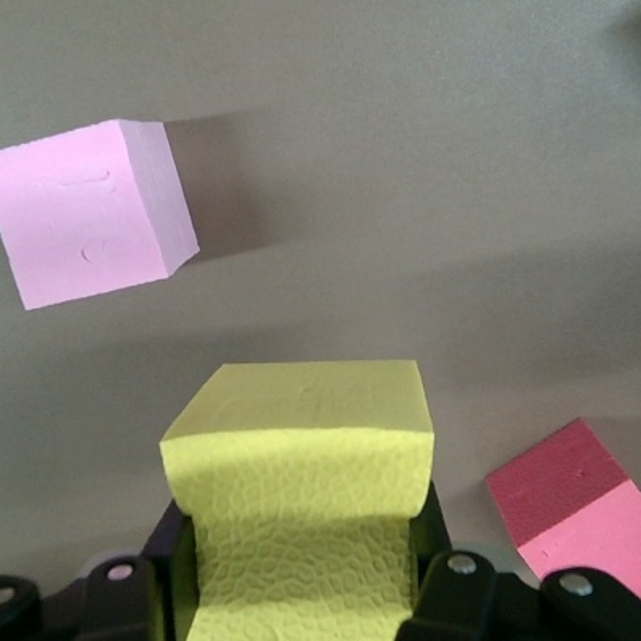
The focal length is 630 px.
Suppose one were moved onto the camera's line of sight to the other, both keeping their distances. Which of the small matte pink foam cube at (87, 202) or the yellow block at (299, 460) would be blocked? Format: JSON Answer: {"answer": "the small matte pink foam cube"}
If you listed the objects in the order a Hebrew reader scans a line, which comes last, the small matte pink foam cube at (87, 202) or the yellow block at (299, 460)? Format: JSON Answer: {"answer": "the small matte pink foam cube"}
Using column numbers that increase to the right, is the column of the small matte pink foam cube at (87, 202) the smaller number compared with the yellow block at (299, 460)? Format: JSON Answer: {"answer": "yes"}
